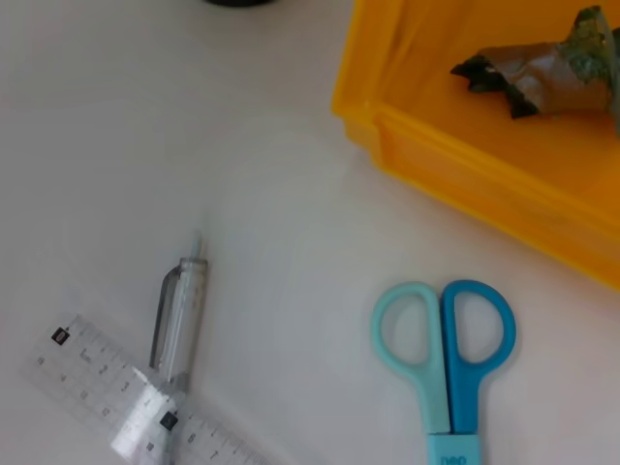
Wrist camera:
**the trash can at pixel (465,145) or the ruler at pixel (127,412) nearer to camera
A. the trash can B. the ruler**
A

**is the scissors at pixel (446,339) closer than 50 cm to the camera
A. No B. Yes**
B

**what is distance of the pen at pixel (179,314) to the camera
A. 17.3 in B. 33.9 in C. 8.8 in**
C

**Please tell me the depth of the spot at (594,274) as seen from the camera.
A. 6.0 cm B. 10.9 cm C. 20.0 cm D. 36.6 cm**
C

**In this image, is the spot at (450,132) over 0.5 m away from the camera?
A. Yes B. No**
B

